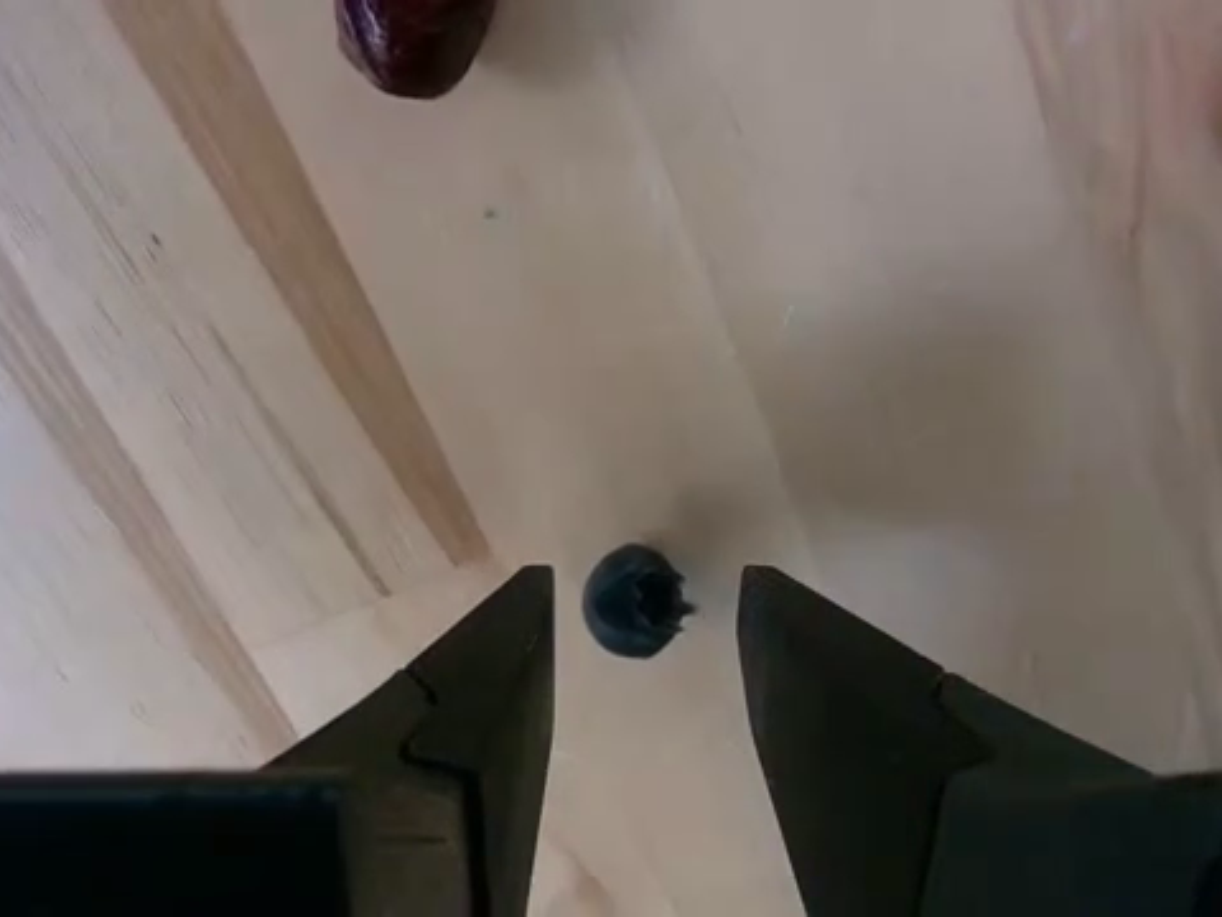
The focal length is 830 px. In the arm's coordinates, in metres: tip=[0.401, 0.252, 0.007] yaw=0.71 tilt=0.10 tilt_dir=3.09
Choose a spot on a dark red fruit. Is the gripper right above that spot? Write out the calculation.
Dark red fruit: at (408, 39)
Spot straight below the gripper: (661, 586)
Offset right in the image ~ -0.029 m
Offset up in the image ~ 0.069 m
Image right, in the arm's axes = (cos(yaw), sin(yaw)) = (cos(0.71), sin(0.71)) = (0.758, 0.652)
Image up, in the arm's axes = (-sin(yaw), cos(yaw)) = (-0.652, 0.758)
Move = offset right * image right + offset up * image up = -0.029 * (0.758, 0.652) + 0.069 * (-0.652, 0.758) = (-0.067, 0.033) m
Goal = tip + move = (0.401, 0.252) + (-0.067, 0.033) = (0.334, 0.285) m
Length of the move = sqrt((-0.067)**2 + 0.033**2) = 0.075 m
Lined up (within 0.02 m)? 0.075 >= 0.02, so no
